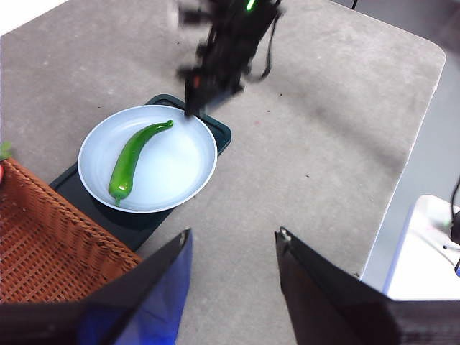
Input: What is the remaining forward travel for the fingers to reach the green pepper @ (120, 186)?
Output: 30.1 centimetres.
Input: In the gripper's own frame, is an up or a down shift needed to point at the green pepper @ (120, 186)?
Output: Down.
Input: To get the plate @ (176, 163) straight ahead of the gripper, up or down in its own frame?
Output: Down.
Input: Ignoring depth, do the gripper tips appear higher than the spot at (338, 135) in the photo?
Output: No.
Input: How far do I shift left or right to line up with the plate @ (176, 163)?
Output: Left: 9.4 centimetres.
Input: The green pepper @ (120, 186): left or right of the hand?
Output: Left.
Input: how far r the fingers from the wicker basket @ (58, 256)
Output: 36.8 centimetres.
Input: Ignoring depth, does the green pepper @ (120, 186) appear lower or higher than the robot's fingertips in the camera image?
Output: Higher.
